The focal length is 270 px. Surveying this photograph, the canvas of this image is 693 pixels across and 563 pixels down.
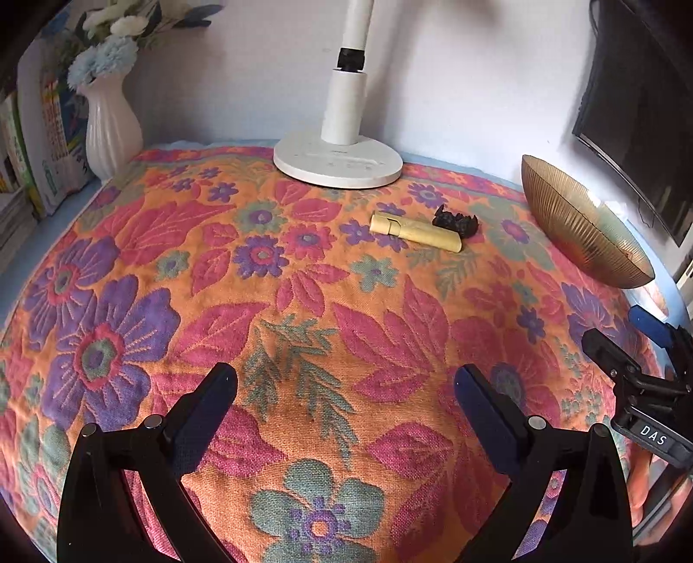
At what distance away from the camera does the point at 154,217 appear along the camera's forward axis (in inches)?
7.47

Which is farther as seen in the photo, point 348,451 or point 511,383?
point 511,383

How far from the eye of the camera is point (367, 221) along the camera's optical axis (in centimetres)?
22.2

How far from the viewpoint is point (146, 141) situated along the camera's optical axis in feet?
1.082

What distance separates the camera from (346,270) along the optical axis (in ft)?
0.592

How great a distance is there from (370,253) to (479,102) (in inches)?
14.30

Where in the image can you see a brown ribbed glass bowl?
(580,225)

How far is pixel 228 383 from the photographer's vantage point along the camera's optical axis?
9.6cm

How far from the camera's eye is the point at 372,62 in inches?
11.05

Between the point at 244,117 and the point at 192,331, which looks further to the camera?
the point at 244,117

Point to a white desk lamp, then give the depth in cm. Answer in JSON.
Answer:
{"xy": [338, 164], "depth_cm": 26.4}

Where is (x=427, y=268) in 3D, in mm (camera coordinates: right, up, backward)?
(63, 16, -193)

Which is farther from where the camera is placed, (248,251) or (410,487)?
(248,251)

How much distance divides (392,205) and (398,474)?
0.223 metres

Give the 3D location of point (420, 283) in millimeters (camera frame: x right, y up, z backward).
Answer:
(54, 4, -181)

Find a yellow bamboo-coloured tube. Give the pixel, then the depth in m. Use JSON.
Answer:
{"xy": [415, 231], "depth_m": 0.206}

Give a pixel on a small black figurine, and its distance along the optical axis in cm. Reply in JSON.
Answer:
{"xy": [457, 222], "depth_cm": 21.6}

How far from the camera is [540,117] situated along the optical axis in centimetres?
30.7

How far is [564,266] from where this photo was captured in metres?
0.237

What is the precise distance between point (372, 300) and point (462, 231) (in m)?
0.117

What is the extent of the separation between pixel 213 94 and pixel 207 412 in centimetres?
44.1
